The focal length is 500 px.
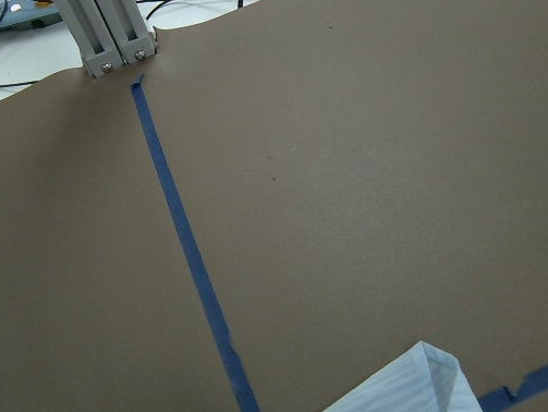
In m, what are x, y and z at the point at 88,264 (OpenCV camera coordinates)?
(-0.130, 0.041, 0.351)

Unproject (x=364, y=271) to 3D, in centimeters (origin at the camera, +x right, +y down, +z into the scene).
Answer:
(5.6, 4.1, 31.7)

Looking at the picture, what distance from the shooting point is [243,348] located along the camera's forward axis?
0.300 meters

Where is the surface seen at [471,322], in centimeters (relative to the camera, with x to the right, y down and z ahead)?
(11.0, 6.5, 29.1)

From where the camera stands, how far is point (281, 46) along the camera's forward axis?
45.3 cm

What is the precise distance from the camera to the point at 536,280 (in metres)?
0.298

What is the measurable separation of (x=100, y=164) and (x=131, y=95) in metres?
0.078

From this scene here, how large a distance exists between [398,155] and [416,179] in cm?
2.4

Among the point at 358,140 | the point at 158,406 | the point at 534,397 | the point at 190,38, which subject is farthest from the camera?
the point at 190,38

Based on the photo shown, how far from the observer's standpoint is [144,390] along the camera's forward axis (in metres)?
0.294

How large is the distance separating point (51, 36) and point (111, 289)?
0.523 m

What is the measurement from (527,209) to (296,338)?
166 millimetres

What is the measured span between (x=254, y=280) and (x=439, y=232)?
0.121 meters

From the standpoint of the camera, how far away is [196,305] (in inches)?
12.60

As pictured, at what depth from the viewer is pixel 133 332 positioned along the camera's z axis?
0.316 meters

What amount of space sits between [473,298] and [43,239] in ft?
0.973

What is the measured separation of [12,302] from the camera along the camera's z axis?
34.3 centimetres

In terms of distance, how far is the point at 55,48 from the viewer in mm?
691

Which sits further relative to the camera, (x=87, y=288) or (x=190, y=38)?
(x=190, y=38)

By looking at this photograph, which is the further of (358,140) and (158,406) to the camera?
(358,140)

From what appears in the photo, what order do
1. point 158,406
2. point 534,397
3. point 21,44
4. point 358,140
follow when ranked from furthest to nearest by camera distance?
point 21,44 > point 358,140 > point 158,406 > point 534,397

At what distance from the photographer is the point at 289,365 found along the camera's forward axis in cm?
29.1

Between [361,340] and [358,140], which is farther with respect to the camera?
[358,140]
